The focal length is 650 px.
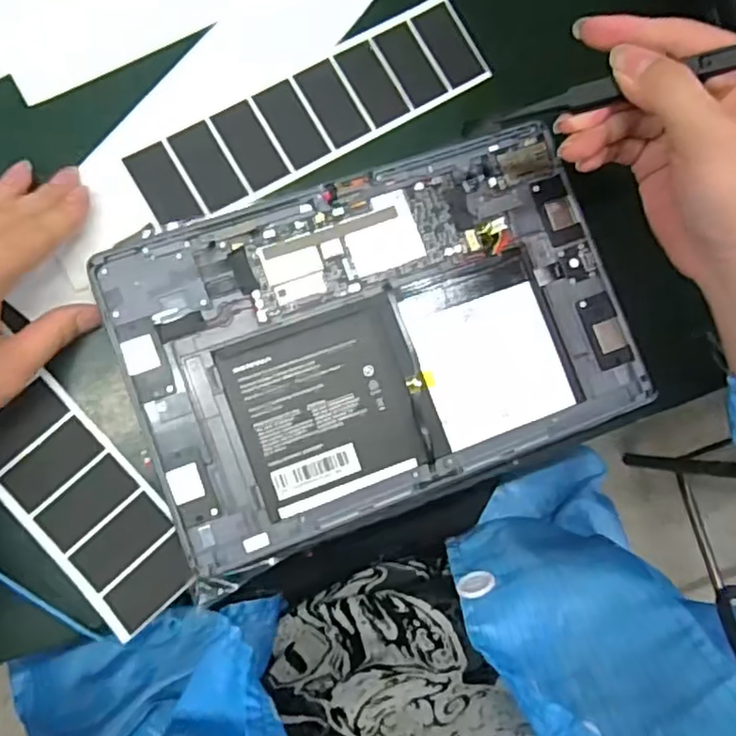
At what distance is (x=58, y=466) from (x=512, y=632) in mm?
240

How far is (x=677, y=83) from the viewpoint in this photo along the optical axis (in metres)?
0.265

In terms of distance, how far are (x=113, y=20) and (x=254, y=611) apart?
1.143ft

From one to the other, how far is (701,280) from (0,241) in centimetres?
33.2

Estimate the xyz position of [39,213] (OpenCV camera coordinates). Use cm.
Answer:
(-16.4, -7.7, 32.5)

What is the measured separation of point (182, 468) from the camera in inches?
12.59

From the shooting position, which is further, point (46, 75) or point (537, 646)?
point (46, 75)

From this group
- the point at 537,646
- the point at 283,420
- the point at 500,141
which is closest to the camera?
the point at 537,646

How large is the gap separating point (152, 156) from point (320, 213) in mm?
102

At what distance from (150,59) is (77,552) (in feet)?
0.888

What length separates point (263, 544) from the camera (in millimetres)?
323

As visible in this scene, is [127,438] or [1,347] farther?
[127,438]

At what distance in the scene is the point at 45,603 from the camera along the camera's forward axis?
0.326 metres

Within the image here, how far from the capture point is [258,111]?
37.0cm

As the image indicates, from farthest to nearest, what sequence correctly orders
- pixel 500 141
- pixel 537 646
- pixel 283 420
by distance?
pixel 500 141, pixel 283 420, pixel 537 646

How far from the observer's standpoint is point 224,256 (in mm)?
333

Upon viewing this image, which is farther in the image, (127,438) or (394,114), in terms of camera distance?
(394,114)

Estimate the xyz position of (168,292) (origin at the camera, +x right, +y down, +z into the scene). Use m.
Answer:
(-0.100, -0.038, 0.327)

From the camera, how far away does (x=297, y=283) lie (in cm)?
33.6

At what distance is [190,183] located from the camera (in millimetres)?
360

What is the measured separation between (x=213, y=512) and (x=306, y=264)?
0.133m

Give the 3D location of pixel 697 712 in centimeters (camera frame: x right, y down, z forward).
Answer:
(11.8, 12.3, 23.3)

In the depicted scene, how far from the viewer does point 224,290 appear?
331 millimetres
